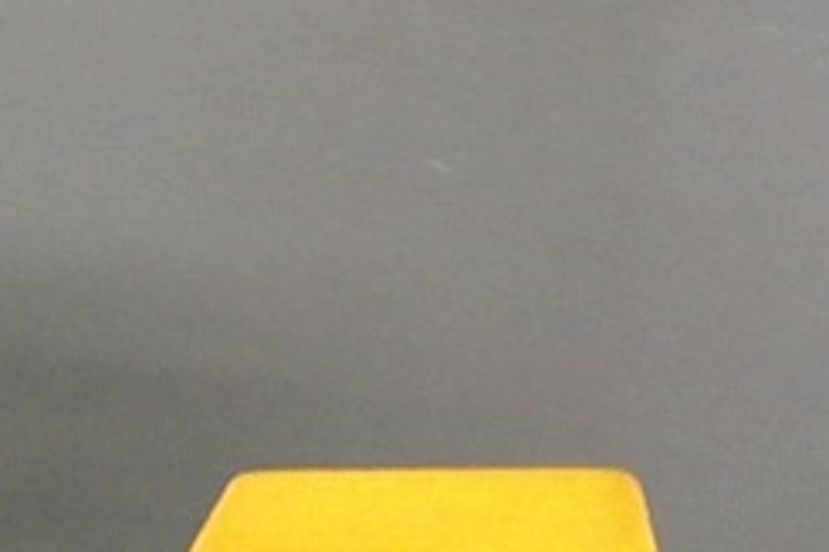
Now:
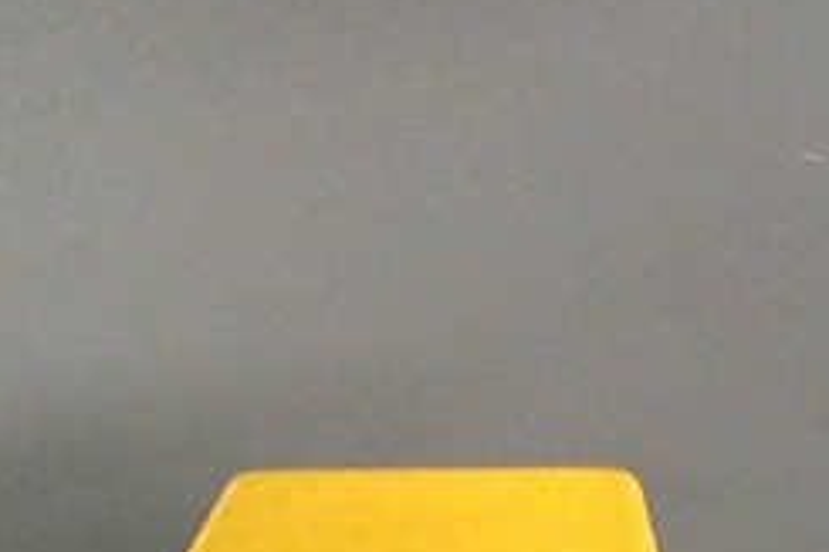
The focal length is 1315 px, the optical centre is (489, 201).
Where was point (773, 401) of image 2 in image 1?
[324, 382]
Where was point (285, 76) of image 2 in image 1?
out of view
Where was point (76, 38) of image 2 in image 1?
out of view
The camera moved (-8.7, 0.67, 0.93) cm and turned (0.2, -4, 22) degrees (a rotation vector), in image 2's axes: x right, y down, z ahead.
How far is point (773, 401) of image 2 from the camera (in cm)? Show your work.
Match in image 1: (324, 382)
Lens distortion: small
Without the rotation = (324, 382) rotated by (-0.2, 4, -22) degrees = (494, 417)
Disparity in x = 494 − 773 = -279 px
Pixels from centre = 494 − 489 = 5 px
Depth = (focal length × move right − pixels from centre × move ahead) ÷ disparity = (1315 × (-8.7) − 5 × 0.93) ÷ (-279) = (-11440.5 − 4.65) ÷ (-279) = -11445.15 ÷ (-279) = 41.0 cm
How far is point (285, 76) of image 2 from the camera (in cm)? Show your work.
Match in image 1: out of view, so can't triangulate
Estimated depth ≈ 40.0 cm
